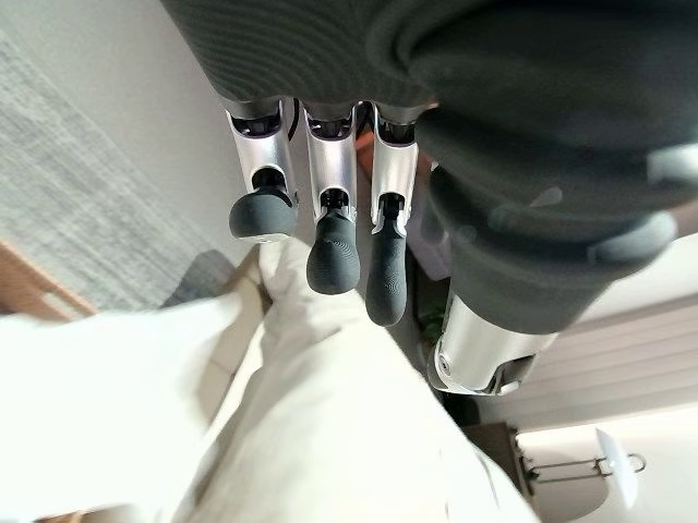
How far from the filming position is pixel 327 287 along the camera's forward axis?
0.479 ft

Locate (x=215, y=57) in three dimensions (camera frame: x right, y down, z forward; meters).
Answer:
(-0.029, -0.046, 0.070)

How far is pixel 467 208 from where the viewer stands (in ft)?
0.204

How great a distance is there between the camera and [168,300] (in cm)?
75.1

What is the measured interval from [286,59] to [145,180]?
90.2 cm

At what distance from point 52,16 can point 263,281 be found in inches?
29.38

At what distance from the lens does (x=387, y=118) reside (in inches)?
4.80

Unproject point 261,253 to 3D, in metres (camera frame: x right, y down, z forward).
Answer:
(-0.220, -0.061, 0.764)

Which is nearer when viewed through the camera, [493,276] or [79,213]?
[493,276]

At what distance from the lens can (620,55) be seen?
37 mm

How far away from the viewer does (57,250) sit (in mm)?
597

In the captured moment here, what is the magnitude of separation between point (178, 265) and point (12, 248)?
44.6 centimetres

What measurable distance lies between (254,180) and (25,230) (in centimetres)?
68.2

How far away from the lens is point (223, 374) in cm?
53.3

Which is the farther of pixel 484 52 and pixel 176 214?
pixel 176 214

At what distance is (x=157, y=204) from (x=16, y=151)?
255mm

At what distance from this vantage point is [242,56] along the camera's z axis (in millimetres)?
68

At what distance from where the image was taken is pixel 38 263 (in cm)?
56.7

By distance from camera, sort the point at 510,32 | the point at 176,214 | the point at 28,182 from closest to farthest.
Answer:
the point at 510,32 → the point at 28,182 → the point at 176,214

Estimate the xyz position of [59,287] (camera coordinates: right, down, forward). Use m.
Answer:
(-0.341, 0.008, 0.384)

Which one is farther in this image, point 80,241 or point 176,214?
point 176,214

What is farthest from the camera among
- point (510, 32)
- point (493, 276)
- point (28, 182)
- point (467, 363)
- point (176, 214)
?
point (176, 214)

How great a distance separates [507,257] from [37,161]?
85.5 centimetres
